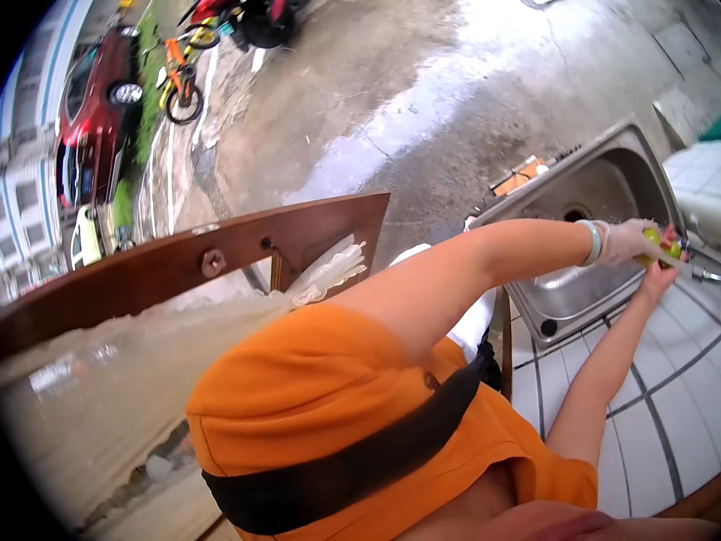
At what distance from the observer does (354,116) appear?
1326 mm

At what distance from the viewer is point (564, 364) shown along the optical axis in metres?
0.430

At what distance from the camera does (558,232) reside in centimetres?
24.1

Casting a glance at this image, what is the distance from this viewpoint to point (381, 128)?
127.7cm

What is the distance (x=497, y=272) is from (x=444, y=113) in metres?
1.169

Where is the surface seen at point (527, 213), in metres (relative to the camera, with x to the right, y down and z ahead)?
(0.420, -0.144, 0.601)

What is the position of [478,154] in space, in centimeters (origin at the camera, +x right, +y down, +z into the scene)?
(52.5, -52.7, 109.4)

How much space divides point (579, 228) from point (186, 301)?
0.606 m

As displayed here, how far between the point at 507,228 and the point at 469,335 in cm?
33.3

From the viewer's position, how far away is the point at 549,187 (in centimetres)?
56.2

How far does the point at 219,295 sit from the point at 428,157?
1101 mm

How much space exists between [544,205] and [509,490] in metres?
0.674

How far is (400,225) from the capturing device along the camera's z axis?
140.7 centimetres

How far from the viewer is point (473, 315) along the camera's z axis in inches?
22.74

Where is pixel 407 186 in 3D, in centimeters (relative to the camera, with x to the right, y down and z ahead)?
(22.7, -41.4, 130.4)

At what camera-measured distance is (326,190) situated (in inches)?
59.94

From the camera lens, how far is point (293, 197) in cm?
167.5

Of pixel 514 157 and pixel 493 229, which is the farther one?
pixel 514 157

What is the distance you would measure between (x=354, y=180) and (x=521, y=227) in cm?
129.2
